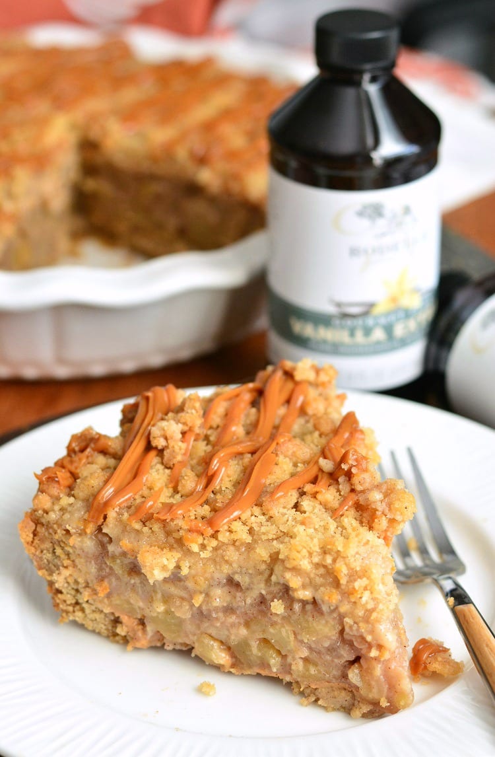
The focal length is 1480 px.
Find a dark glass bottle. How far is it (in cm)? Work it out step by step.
Location: (352, 210)
Edges: (352, 10), (352, 385)
Span in pixels = 385 - 10 = 375 px
True span ≈ 14.2 cm
Depth = focal length · true span / span in pixels = 1480 · 14.2 / 375 = 56.0 cm
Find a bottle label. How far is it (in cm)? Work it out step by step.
Location: (354, 276)
Edges: (344, 191), (366, 387)
Span in pixels = √((366 - 344)² + (387 - 191)²) = 197 px
True span ≈ 7.6 cm
Depth = focal length · true span / span in pixels = 1480 · 7.6 / 197 = 57.1 cm
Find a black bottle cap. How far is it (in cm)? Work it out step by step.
Location: (356, 40)
Edges: (315, 41), (398, 39)
Span in pixels = √((398 - 315)² + (41 - 39)²) = 83 px
True span ≈ 3.0 cm
Depth = focal length · true span / span in pixels = 1480 · 3.0 / 83 = 53.5 cm
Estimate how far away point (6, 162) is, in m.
0.700
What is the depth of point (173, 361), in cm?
65.6
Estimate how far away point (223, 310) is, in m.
0.636
